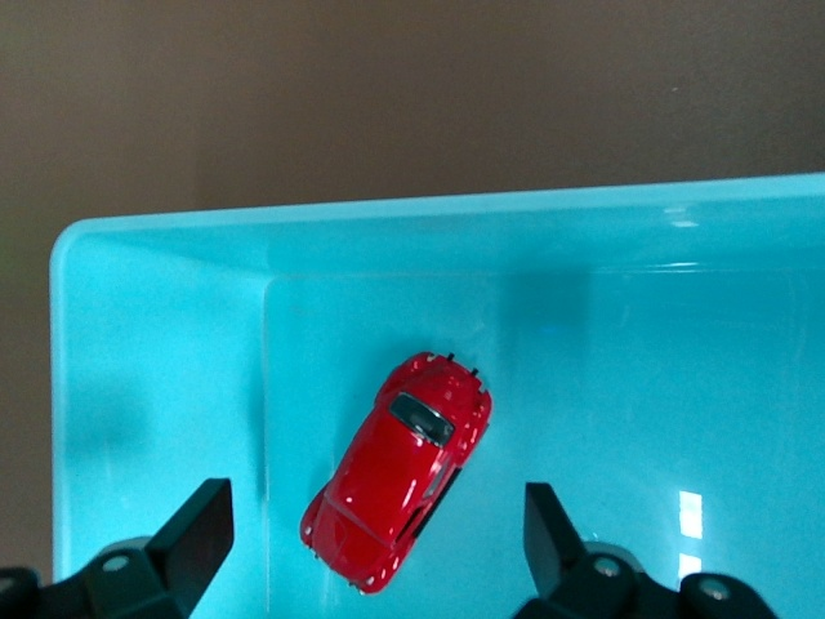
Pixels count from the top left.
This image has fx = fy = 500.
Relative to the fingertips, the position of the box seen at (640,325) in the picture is higher.
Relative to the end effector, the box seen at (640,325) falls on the right.
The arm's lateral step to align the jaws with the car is 9 mm to the right.
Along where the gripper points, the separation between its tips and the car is 24 mm.
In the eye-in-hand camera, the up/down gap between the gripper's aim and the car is 6 mm up.
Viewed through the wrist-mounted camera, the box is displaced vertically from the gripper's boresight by 49 mm up.
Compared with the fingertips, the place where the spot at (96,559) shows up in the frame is lower.
